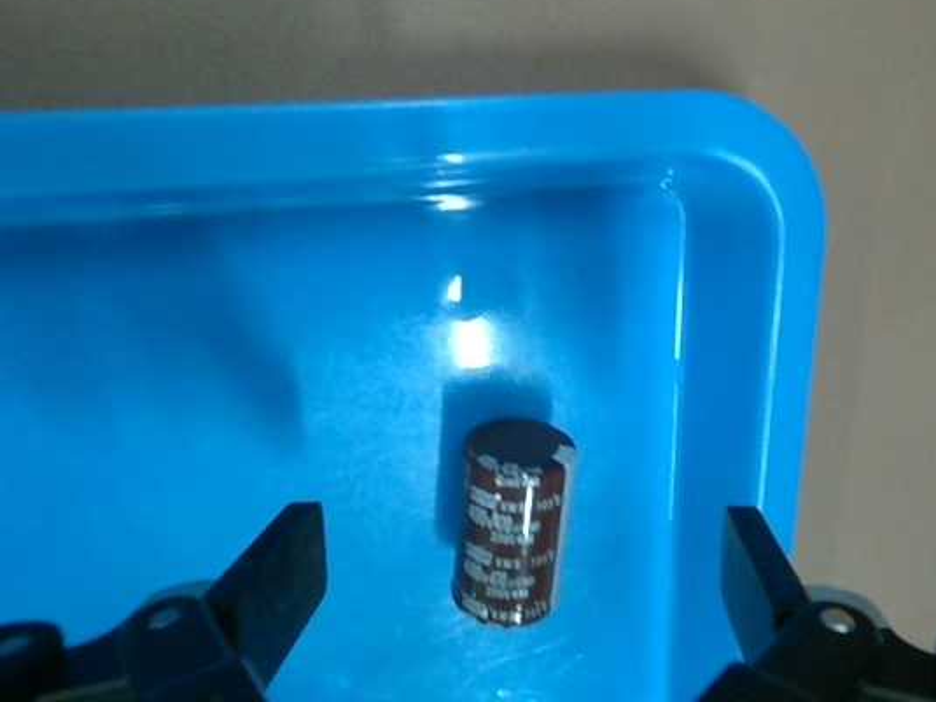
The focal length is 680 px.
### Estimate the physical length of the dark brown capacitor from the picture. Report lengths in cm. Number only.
5.3

